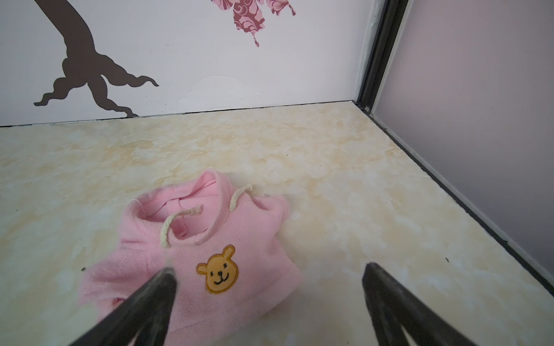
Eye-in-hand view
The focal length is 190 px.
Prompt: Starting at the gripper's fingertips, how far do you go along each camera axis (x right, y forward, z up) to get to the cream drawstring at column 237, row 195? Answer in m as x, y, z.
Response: (-0.035, 0.131, 0.017)

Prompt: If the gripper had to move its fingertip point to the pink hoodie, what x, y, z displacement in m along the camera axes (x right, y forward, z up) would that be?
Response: (-0.028, 0.089, -0.046)

